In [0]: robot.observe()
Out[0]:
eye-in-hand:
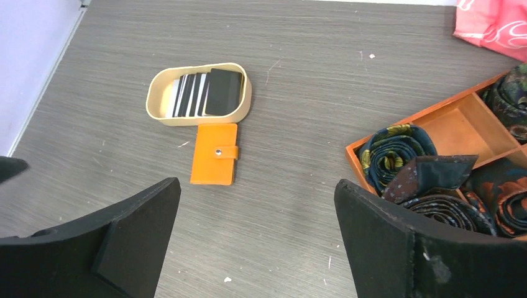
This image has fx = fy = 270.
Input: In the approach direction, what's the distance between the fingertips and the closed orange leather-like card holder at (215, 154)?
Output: 199 mm
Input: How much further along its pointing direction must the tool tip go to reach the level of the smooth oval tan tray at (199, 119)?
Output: 248 mm
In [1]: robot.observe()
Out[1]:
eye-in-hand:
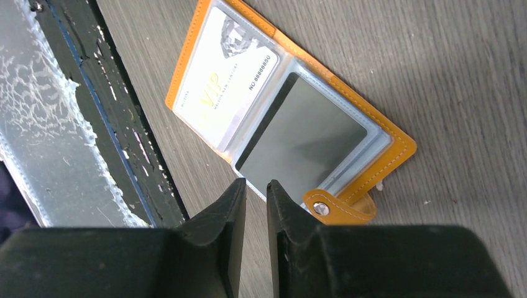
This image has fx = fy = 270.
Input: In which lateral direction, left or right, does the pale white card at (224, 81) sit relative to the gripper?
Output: Left
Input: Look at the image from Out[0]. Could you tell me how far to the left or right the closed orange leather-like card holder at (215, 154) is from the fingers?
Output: Left 70 mm
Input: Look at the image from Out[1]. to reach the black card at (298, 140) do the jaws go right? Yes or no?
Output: Yes
